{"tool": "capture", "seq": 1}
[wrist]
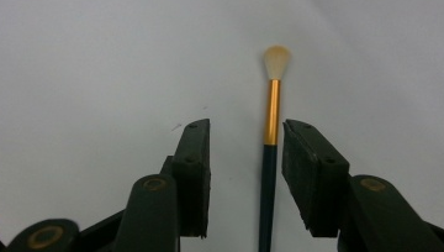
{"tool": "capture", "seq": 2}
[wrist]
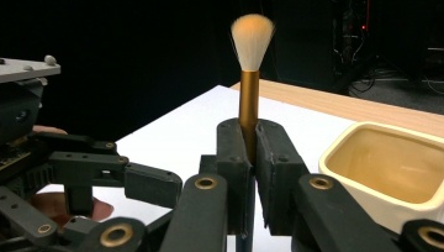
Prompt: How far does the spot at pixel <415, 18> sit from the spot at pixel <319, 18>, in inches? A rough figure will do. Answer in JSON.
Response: {"answer_in": 22}

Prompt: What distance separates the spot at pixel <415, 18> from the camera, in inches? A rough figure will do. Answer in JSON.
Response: {"answer_in": 59}

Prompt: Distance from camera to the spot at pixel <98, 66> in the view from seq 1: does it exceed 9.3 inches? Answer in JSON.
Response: {"answer": false}

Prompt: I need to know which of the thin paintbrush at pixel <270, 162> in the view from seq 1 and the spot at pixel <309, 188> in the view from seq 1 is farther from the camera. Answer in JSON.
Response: {"answer": "thin paintbrush at pixel <270, 162> in the view from seq 1"}

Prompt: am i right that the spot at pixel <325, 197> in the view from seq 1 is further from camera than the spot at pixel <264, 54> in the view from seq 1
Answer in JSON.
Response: {"answer": false}

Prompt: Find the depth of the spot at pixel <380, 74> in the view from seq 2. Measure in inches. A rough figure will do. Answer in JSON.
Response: {"answer_in": 74}

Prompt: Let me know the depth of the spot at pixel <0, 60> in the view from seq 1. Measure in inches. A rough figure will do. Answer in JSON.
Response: {"answer_in": 6}

